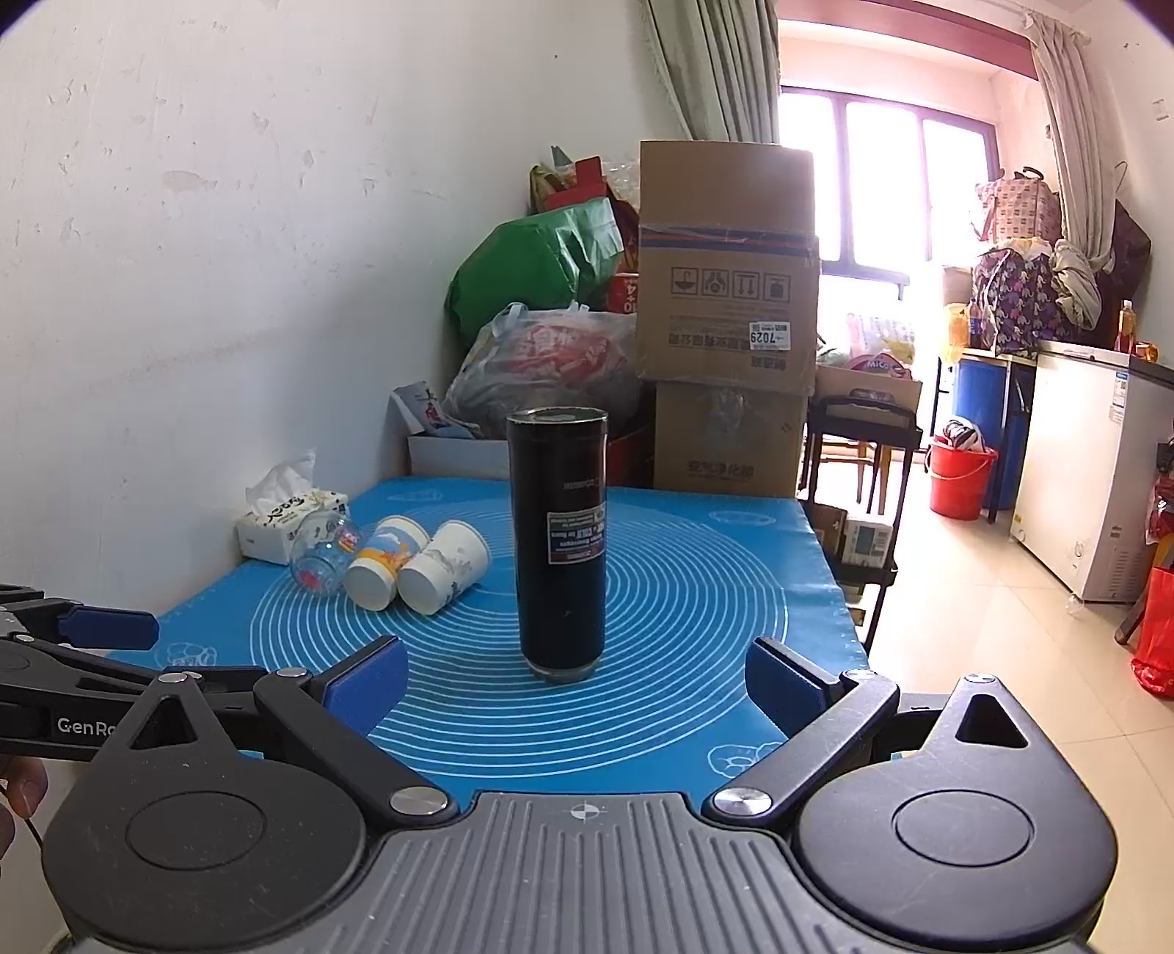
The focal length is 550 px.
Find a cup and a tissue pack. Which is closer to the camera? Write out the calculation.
Cup: pixel (454, 561), depth ~ 50.2 cm
Tissue pack: pixel (266, 534), depth ~ 57.6 cm
Depths: 50.2 < 57.6
Answer: cup
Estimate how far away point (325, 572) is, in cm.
49.7
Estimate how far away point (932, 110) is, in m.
2.172
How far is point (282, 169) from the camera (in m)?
0.553
